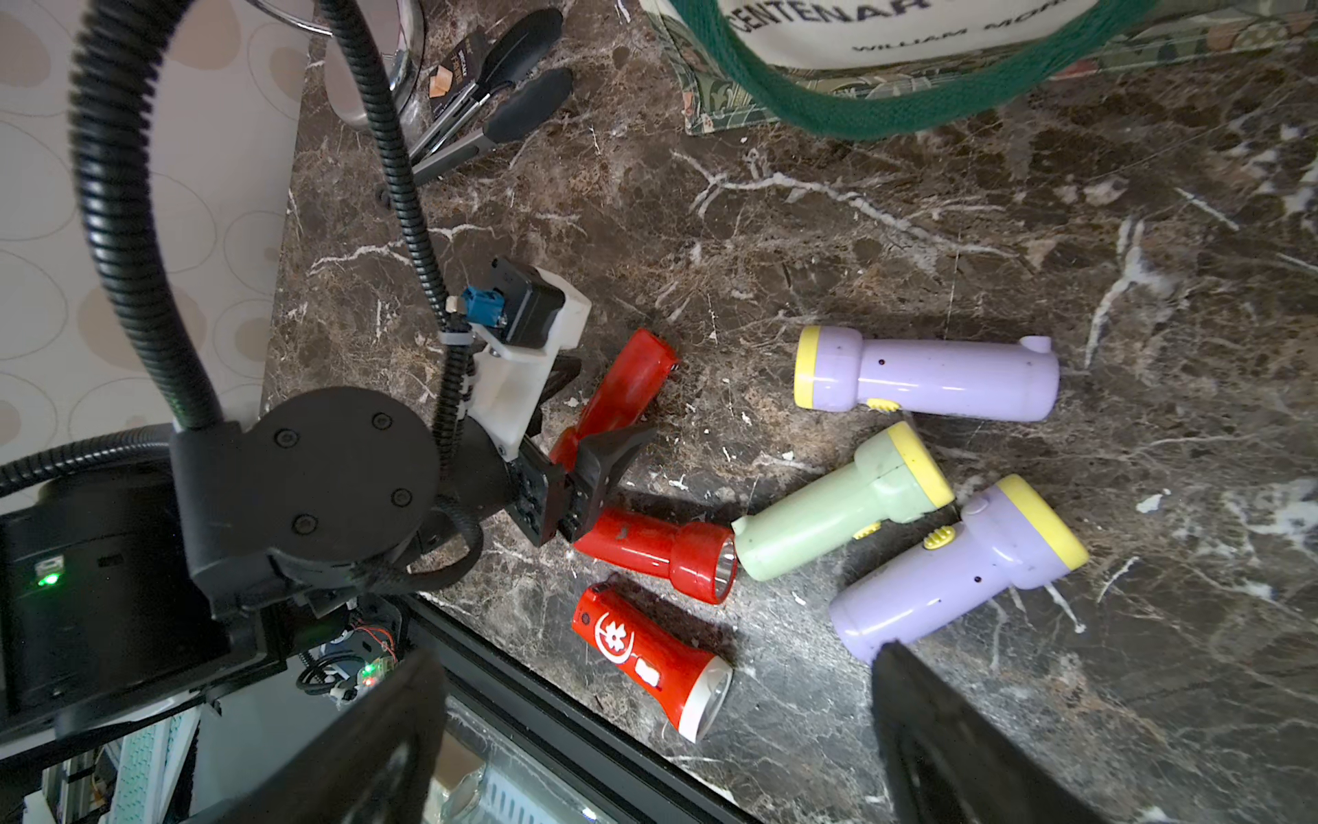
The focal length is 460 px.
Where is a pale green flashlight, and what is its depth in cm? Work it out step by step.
Location: (835, 524)
Edges: (735, 551), (932, 459)
Apparent span = √((932 - 735)² + (551 - 459)²) = 217 px
Actual span ≈ 11.8 cm
Distance from the camera = focal length · actual span / apparent span = 460 · 11.8 / 217 = 25.0 cm
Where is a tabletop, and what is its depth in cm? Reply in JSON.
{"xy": [928, 214], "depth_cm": 27.0}
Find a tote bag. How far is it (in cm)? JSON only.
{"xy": [799, 49], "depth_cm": 18.4}
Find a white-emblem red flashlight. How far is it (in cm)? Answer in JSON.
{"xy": [645, 660], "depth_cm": 30.7}
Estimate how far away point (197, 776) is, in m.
0.658
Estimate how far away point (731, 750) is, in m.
0.318
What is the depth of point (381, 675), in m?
0.463
